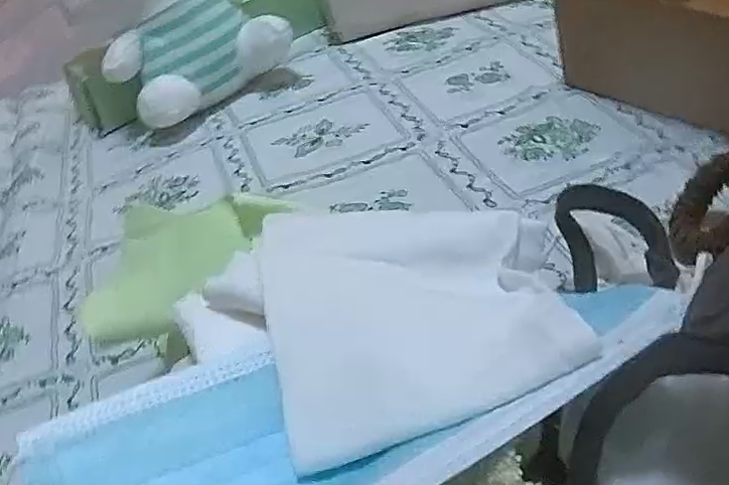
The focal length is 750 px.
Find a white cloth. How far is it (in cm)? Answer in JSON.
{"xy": [402, 322], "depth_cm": 19.4}
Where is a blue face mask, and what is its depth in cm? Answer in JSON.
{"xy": [128, 467], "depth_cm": 19.0}
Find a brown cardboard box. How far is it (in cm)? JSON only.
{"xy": [715, 17], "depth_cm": 28.2}
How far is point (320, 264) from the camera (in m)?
0.224
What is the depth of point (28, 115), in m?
0.574
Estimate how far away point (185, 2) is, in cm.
44.4
